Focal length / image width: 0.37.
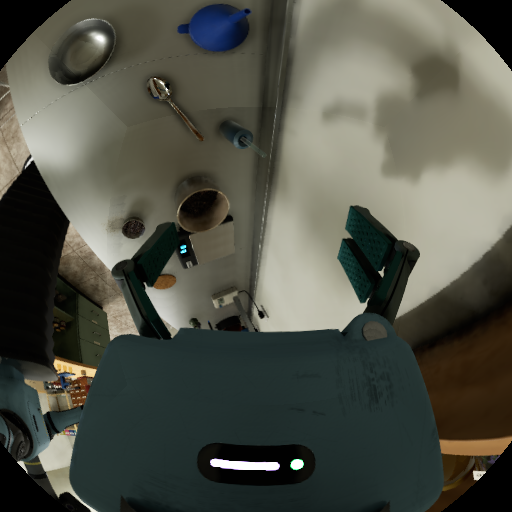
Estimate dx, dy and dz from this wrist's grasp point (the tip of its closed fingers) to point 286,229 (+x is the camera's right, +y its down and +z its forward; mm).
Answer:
(79, -54, 373)

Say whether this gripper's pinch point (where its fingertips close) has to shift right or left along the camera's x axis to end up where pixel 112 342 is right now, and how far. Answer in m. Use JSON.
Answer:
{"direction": "left", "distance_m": 0.039}

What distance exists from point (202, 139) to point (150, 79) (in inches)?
7.17

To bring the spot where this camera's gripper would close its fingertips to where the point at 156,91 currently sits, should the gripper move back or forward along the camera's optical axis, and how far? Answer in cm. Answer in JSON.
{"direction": "forward", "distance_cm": 9.3}

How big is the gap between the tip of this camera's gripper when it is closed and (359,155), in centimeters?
21.4

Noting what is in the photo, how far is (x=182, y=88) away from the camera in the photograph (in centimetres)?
24.4

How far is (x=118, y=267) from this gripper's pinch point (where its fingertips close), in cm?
9.2

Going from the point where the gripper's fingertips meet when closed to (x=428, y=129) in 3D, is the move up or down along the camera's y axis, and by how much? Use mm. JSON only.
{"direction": "up", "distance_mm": 121}

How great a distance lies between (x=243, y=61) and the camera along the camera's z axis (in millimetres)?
239

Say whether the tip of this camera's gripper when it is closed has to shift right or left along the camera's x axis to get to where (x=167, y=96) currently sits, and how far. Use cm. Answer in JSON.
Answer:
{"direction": "left", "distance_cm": 16.8}

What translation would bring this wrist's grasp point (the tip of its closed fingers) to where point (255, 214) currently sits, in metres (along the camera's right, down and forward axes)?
(-0.005, -0.121, 0.493)

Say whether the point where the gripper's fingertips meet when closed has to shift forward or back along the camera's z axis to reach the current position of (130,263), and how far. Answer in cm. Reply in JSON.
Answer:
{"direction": "back", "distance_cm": 4.4}

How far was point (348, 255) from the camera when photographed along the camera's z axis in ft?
0.392

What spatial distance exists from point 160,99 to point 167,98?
1.3 cm

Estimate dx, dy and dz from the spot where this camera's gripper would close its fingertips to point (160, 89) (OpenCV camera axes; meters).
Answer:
(-0.180, -0.291, 0.094)

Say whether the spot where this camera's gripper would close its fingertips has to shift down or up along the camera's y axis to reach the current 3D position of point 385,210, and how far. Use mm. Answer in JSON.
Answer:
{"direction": "up", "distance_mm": 47}

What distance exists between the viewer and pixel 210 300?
993 millimetres

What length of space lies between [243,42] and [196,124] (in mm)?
211

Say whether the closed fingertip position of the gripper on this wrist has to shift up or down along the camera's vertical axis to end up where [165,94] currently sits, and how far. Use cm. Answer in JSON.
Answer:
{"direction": "up", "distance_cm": 28.4}

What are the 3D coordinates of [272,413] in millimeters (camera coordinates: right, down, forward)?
(3, 27, 25)
